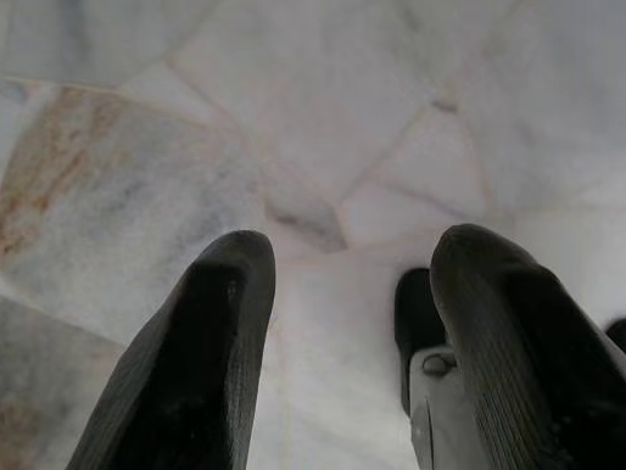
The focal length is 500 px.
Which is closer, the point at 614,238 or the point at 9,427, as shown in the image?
the point at 614,238

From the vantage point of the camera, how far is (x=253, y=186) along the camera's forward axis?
0.690 m

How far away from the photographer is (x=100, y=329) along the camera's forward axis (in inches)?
28.09

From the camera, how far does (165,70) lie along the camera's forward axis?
700mm

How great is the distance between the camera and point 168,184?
0.701 meters

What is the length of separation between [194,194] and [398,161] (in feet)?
0.947

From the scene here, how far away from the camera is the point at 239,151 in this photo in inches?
27.20

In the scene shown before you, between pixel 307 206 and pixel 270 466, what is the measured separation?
0.363m

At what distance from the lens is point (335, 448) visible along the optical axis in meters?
0.689

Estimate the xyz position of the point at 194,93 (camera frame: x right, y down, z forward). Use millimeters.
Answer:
(-168, -201, 696)

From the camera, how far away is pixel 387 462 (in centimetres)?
68.5

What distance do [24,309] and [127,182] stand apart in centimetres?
23.8

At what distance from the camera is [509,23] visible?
66.0cm

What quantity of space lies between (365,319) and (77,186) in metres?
0.453

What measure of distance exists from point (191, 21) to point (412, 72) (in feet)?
1.054

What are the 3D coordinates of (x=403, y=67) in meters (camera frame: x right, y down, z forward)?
(0.125, -0.231, 0.671)

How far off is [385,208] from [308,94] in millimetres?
192

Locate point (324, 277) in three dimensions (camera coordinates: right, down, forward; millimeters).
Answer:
(16, 57, 685)

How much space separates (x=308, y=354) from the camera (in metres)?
0.689
